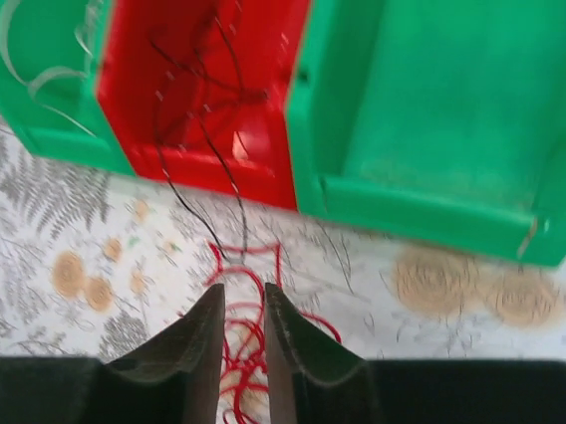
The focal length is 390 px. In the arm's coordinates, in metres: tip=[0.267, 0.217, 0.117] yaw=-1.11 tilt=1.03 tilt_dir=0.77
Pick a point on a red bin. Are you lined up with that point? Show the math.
Red bin: pixel (197, 72)
Where the gripper would land if it went straight down: (321, 287)
Offset right in the image ≈ -0.084 m
Offset up in the image ≈ 0.152 m
Image right, in the arm's axes = (cos(yaw), sin(yaw)) = (cos(-1.11), sin(-1.11)) = (0.445, -0.896)
Image up, in the arm's axes = (-sin(yaw), cos(yaw)) = (0.896, 0.445)
Move = offset right × image right + offset up × image up = -0.084 × (0.445, -0.896) + 0.152 × (0.896, 0.445) = (0.099, 0.143) m
Target = tip + move = (0.267, 0.217) + (0.099, 0.143) = (0.366, 0.360) m
Length of the move = √(0.099² + 0.143²) = 0.174 m
Lined up (within 0.02 m)? 0.174 ≥ 0.02, so no
